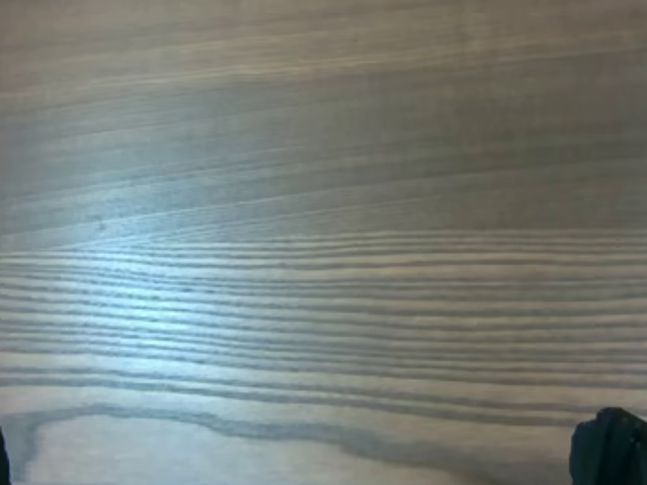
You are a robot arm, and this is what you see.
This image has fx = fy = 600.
Query: Checking: how far is point (41, 452) from my camera right now? I need it in inches. A rough figure will do. Return JSON.
Result: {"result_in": 15}
Query: From where this photo was taken, how far away is point (590, 186)? I need it in inches. A rough figure will do. Return JSON.
Result: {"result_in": 15}
Query: Is point (0, 419) in excess of 10 inches from the lens? Return JSON.
Result: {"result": true}
Query: In this image, is point (91, 80) over 8 inches away from the camera? Return JSON.
Result: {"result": true}
